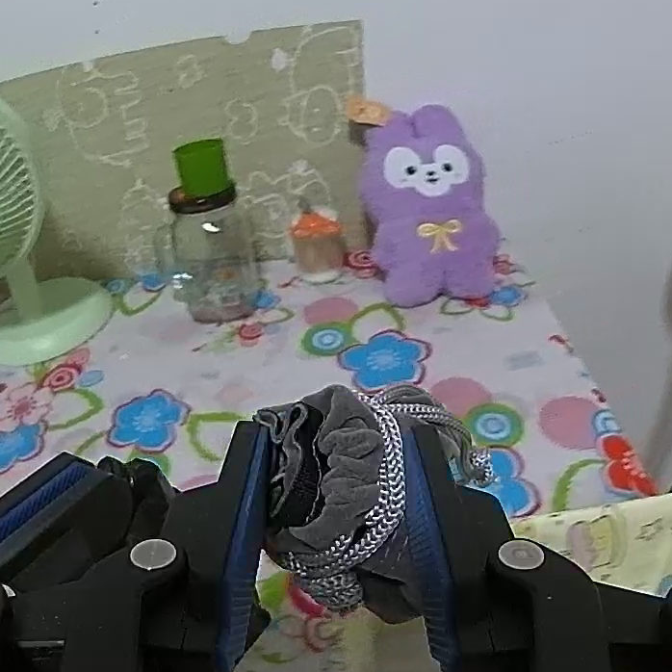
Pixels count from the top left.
<question>For a two-finger grasp, how wide is the purple plush? Answer in a sentence.</question>
<answer>It's about 12.0cm across.</answer>
